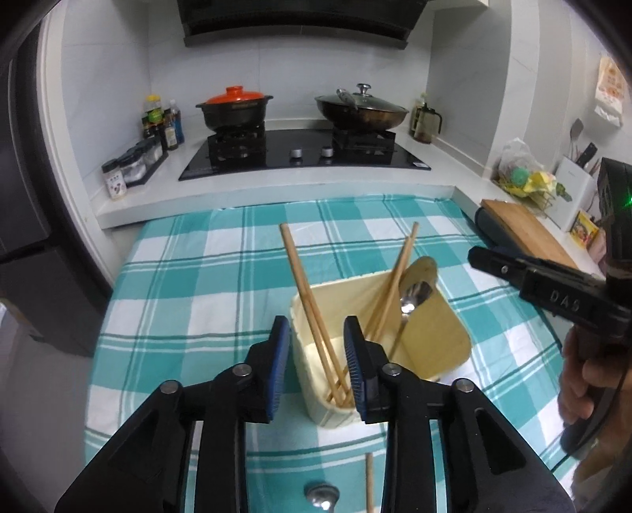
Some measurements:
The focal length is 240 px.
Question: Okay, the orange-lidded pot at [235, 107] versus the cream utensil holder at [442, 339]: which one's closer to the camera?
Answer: Of the cream utensil holder at [442, 339] and the orange-lidded pot at [235, 107], the one nearer the lens is the cream utensil holder.

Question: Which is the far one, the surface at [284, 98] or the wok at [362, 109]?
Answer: Between the wok at [362, 109] and the surface at [284, 98], the one that lies farther from the camera is the surface at [284, 98].

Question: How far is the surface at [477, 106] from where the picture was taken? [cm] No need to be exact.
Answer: The estimated depth of the surface at [477, 106] from the camera is 61 cm.

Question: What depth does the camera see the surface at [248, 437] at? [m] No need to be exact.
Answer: Looking through the camera, the surface at [248, 437] is about 0.22 m away.

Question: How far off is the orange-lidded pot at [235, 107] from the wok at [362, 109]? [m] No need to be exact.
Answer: The real-world distance between the wok at [362, 109] and the orange-lidded pot at [235, 107] is approximately 0.35 m.

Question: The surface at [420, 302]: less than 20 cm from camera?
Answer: no

